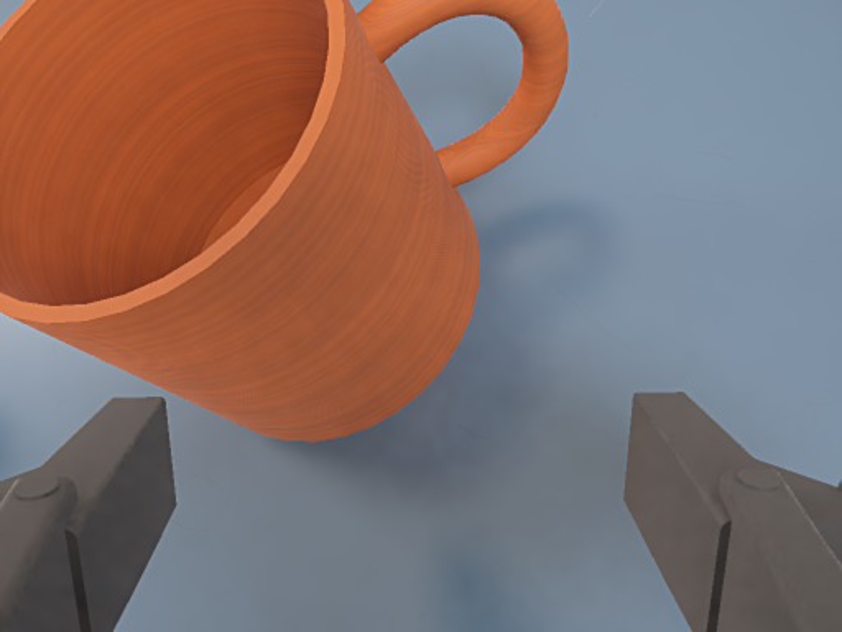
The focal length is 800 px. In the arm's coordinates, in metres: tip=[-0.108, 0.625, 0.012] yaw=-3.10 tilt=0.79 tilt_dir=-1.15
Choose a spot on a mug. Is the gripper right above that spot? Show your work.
Mug: at (198, 145)
Where the gripper would land if lowered vertically: (504, 515)
Error right in the picture ≈ -0.072 m
Error up in the picture ≈ 0.099 m
Picture right, in the arm's axes = (cos(yaw), sin(yaw)) = (cos(-3.10), sin(-3.10)) = (-0.999, -0.042)
Picture up, in the arm's axes = (-sin(yaw), cos(yaw)) = (0.042, -0.999)
Move = error right × picture right + error up × picture up = -0.072 × (-0.999, -0.042) + 0.099 × (0.042, -0.999) = (0.076, -0.096) m
New position = tip + move = (-0.108, 0.625) + (0.076, -0.096) = (-0.032, 0.529) m
Distance to move = √(0.076² + (-0.096)²) = 0.122 m
Lined up (within 0.02 m)? 0.122 ≥ 0.02, so no
